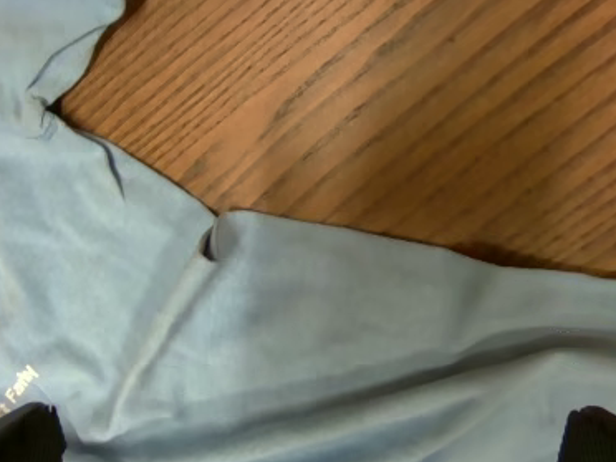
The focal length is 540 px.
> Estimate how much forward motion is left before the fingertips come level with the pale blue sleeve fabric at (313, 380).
4.4 in.
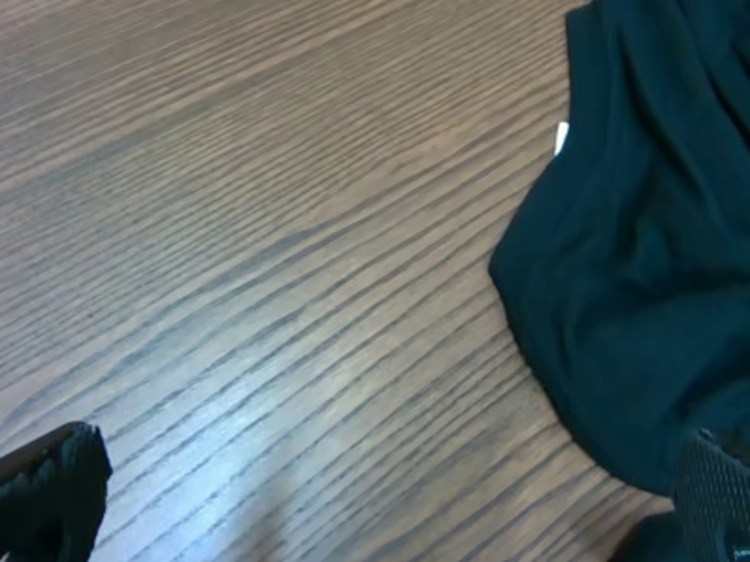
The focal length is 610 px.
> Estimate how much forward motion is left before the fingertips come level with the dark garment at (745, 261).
6.9 in.
